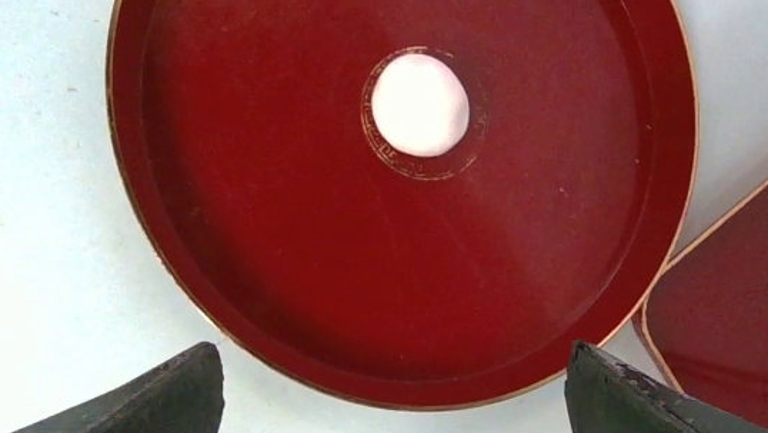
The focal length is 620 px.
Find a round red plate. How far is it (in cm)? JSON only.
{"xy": [410, 276], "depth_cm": 31.9}
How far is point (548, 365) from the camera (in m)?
0.32
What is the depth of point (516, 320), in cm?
33.3
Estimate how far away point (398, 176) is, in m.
0.32
